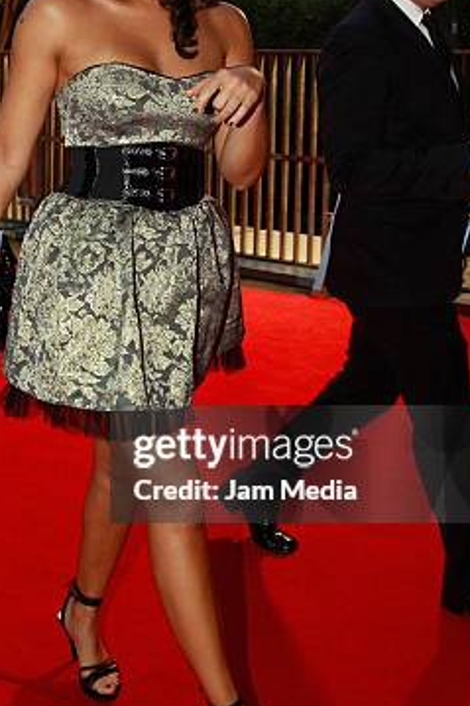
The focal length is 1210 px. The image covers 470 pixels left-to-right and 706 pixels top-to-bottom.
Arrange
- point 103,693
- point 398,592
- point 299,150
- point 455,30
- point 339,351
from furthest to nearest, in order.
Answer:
point 455,30, point 299,150, point 339,351, point 398,592, point 103,693

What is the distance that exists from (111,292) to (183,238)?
0.52 ft

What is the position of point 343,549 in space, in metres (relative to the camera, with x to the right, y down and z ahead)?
(0.27, 0.49, 3.06)

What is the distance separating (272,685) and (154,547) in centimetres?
53

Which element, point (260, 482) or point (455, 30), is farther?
point (455, 30)

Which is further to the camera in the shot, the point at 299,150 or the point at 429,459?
the point at 299,150

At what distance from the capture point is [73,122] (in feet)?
6.65

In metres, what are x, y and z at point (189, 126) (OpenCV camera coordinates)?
(-0.08, -0.39, 2.05)

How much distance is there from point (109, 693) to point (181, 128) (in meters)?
1.07

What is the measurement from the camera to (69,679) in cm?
241

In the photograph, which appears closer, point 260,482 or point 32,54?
point 32,54

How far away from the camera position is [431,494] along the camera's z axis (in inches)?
117

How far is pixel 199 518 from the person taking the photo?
2.03m

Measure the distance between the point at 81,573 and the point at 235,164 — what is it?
84 centimetres

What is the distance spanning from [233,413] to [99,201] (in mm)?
2181

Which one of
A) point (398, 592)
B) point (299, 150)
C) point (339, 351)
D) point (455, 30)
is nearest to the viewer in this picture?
point (398, 592)

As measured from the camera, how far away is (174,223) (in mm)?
2036

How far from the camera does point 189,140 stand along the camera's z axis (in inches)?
80.8

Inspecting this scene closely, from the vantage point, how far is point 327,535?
123 inches

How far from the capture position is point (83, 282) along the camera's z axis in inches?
78.2

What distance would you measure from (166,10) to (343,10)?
37.2 ft

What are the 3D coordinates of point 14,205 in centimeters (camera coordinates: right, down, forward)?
(-168, -113, 918)

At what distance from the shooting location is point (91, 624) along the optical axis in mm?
2360
